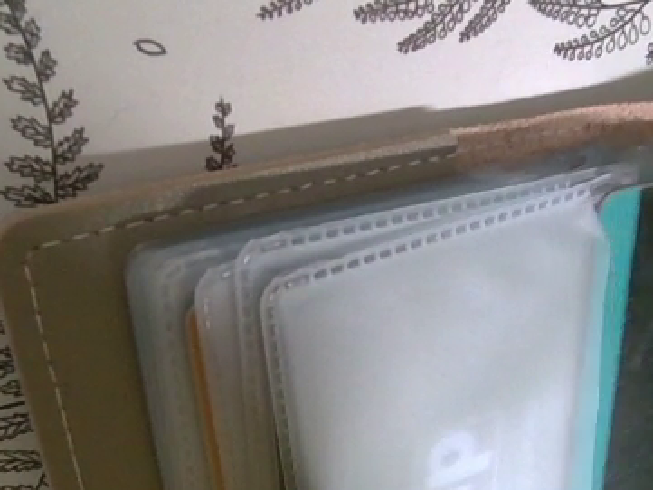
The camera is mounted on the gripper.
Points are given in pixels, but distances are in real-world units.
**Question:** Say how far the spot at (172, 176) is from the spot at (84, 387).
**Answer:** About 1.1 inches.

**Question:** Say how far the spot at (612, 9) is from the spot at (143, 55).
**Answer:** About 2.7 inches.

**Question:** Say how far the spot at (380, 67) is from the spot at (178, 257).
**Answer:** About 1.4 inches.

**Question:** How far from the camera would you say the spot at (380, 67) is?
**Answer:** About 3.6 inches.

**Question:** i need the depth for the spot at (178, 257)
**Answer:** About 3.0 inches.

